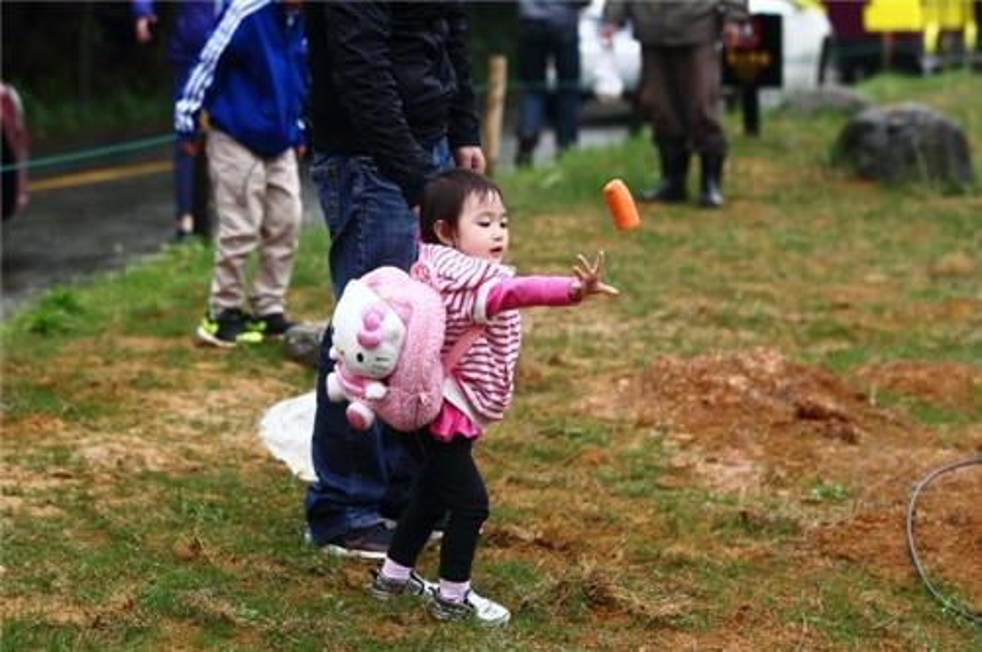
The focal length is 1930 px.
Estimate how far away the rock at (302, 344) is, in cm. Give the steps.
Endpoints: (283, 339), (323, 339)
Physical span: about 16.5 cm
Span in the image = 323 - 283 = 40 px
Distance = focal length * physical span / span in the image = 1930 * 16.5 / 40 = 796.1 cm
